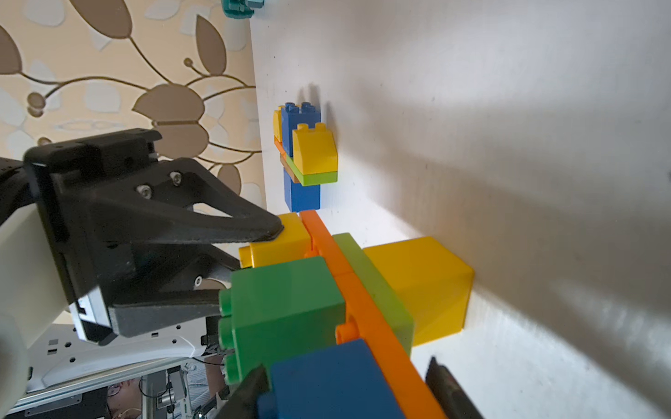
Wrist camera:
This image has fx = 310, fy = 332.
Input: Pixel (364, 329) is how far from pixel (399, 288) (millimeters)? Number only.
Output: 30
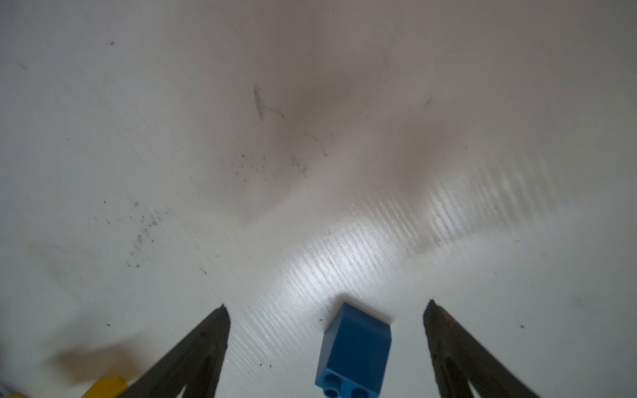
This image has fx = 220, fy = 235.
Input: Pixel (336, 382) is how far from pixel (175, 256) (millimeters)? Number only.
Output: 119
